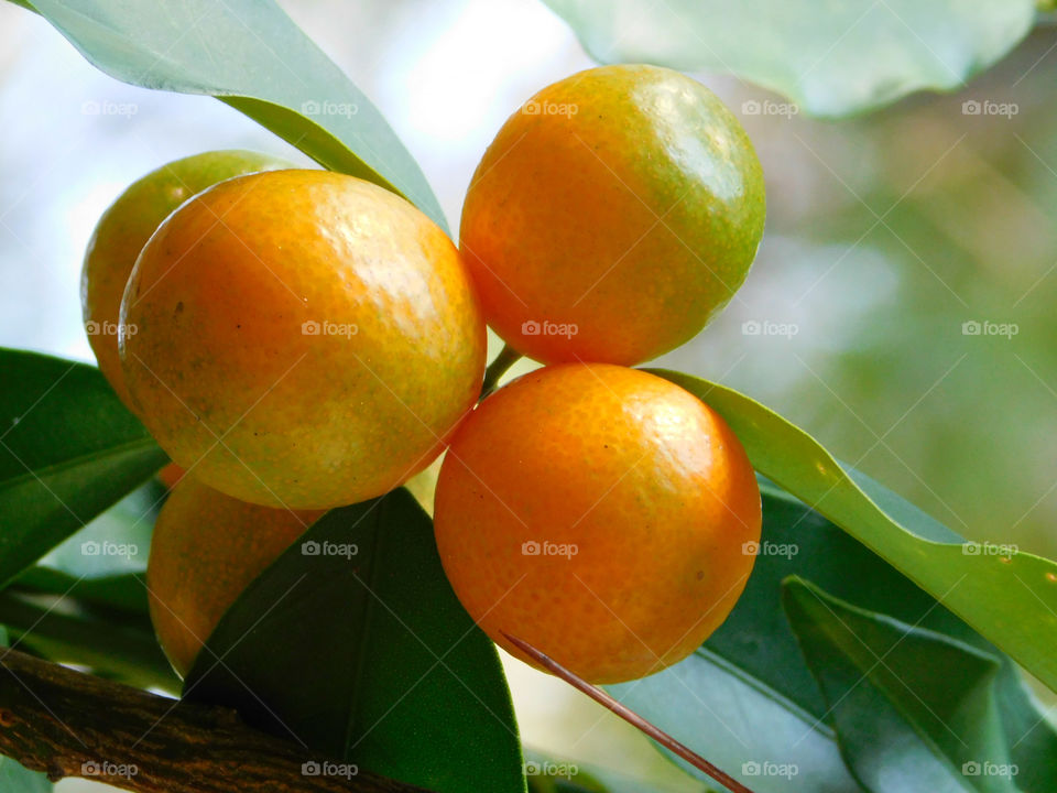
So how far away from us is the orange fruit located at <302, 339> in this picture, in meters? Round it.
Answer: 0.12 m
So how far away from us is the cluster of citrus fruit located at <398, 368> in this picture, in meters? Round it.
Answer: 0.12 m
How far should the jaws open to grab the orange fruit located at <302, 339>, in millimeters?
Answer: 30 mm
